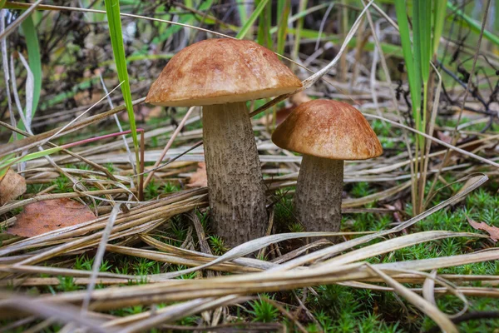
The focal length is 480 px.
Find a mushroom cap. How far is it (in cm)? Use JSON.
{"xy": [222, 75], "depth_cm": 24.4}
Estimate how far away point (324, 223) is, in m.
0.321
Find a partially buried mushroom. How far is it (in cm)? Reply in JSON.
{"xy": [227, 123], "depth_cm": 28.6}
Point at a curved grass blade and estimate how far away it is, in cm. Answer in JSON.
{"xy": [33, 58], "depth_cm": 34.9}
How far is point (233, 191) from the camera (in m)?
0.297
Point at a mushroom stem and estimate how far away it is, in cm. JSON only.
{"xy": [233, 174], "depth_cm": 29.5}
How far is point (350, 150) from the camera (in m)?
0.275
